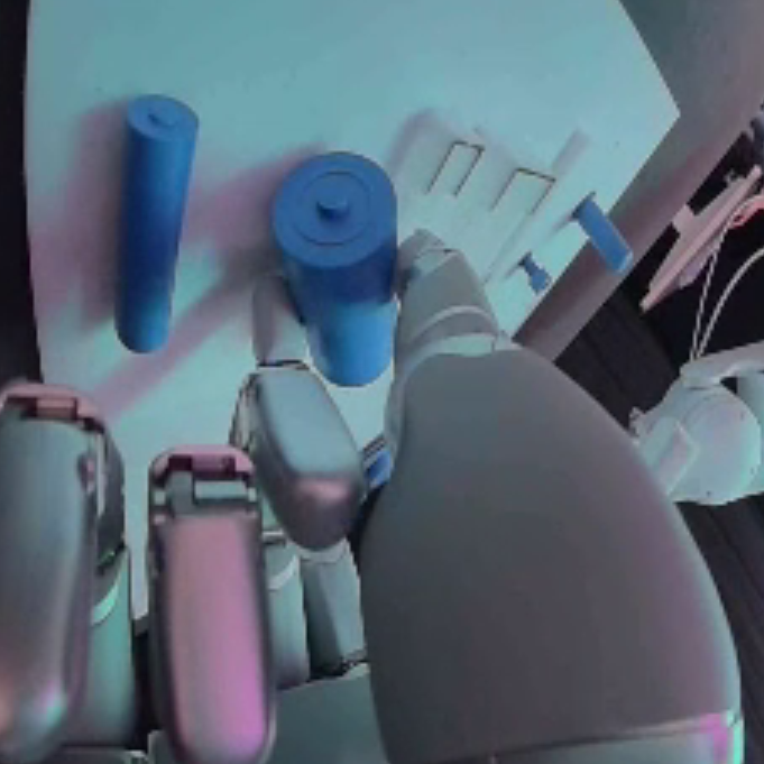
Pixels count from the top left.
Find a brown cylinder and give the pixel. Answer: brown cylinder not found
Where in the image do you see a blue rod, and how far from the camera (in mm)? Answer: (153,220), 80 millimeters
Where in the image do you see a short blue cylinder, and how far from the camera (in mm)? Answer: (341,247), 110 millimeters
